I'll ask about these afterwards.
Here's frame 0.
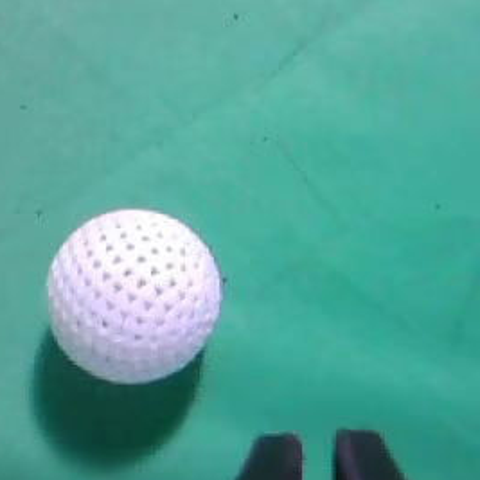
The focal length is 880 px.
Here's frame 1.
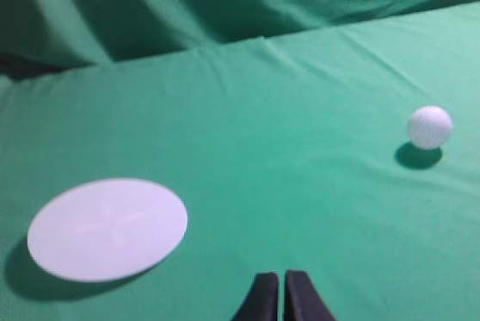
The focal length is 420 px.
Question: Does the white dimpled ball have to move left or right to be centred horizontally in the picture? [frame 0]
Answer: Right.

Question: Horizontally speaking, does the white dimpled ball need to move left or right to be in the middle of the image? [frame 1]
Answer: Left.

